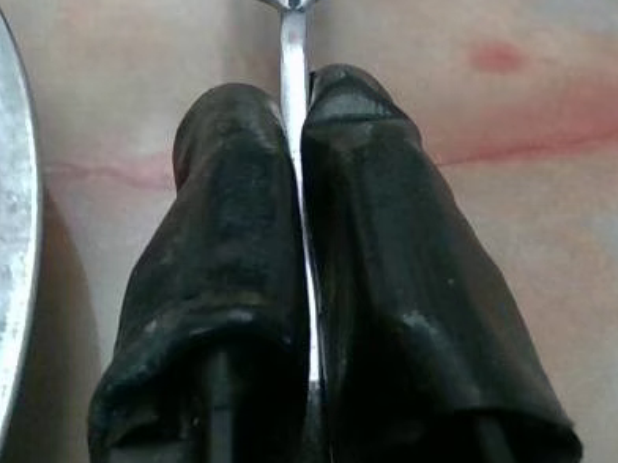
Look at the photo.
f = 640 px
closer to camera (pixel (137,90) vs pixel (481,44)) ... pixel (137,90)
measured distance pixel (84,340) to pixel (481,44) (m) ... 0.11
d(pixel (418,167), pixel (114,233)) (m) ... 0.06
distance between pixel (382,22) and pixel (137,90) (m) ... 0.06
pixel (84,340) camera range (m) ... 0.09
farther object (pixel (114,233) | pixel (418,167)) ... pixel (114,233)
